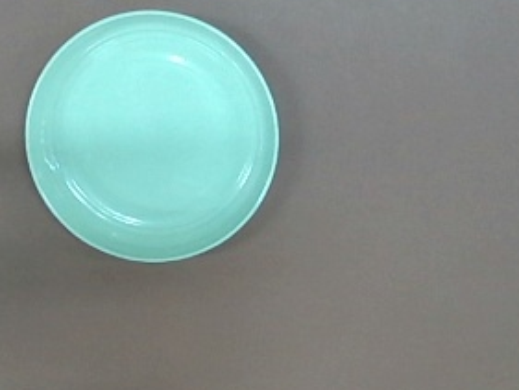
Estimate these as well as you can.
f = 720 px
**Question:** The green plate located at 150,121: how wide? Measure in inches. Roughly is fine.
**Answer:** Approximately 8 inches.

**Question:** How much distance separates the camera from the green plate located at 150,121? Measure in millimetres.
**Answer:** The depth is 577 millimetres.

